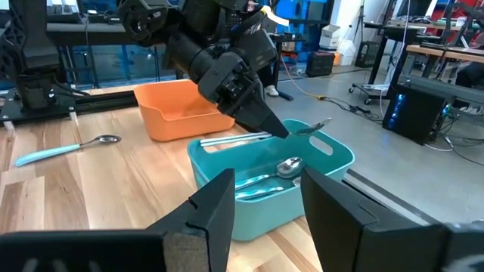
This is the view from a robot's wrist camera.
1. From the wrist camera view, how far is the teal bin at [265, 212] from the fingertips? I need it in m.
0.168 m
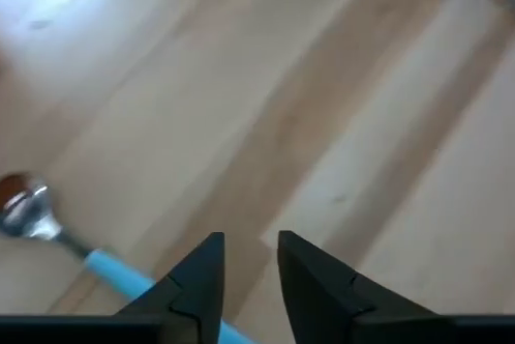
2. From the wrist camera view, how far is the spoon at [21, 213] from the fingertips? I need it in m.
0.123 m
